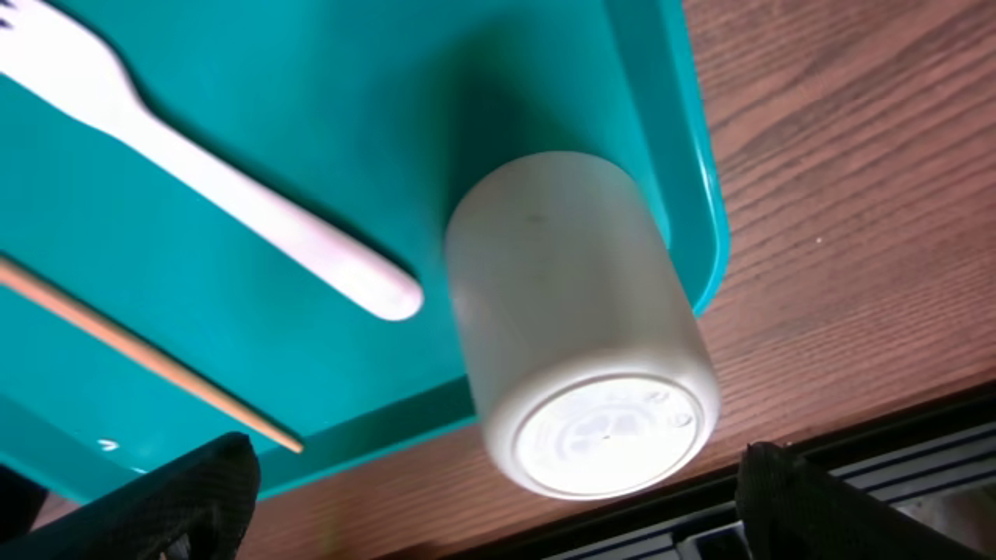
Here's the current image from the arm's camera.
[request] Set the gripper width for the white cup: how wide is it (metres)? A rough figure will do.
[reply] 0.06 m
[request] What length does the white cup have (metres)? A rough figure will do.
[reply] Probably 0.10 m.
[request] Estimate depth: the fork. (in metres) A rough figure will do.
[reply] Depth: 0.13 m.
